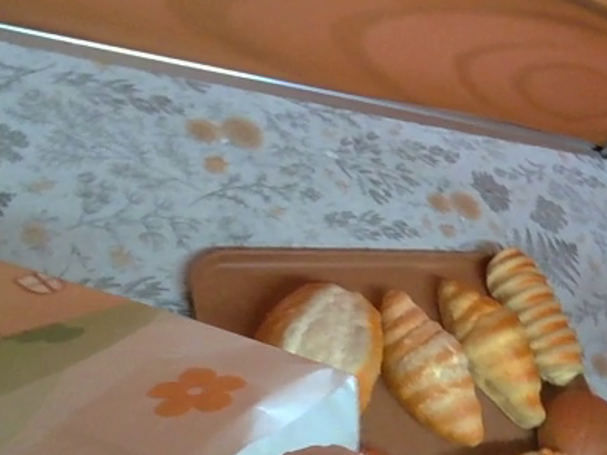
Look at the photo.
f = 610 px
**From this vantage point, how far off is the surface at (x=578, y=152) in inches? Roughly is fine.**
about 34 inches

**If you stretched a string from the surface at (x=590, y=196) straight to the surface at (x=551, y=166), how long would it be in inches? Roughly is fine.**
about 3 inches

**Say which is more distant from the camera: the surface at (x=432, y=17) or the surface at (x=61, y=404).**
the surface at (x=432, y=17)

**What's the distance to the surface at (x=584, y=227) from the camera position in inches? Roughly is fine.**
about 30 inches

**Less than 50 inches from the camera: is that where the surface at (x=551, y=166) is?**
yes

